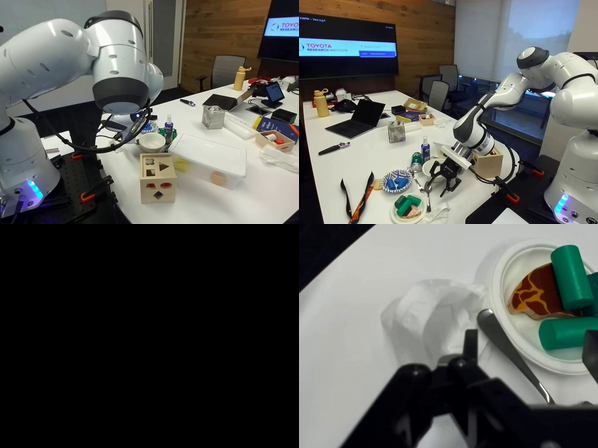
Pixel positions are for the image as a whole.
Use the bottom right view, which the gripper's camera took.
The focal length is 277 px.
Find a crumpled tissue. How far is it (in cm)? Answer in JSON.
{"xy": [432, 320], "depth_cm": 17.5}
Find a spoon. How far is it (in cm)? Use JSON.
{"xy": [506, 344], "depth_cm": 24.7}
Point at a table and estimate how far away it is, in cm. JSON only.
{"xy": [361, 300], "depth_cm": 23.0}
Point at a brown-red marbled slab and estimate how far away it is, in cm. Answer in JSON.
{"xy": [534, 293], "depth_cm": 27.4}
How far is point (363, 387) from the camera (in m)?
0.204
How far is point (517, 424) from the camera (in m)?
0.077
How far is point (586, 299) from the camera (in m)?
0.260
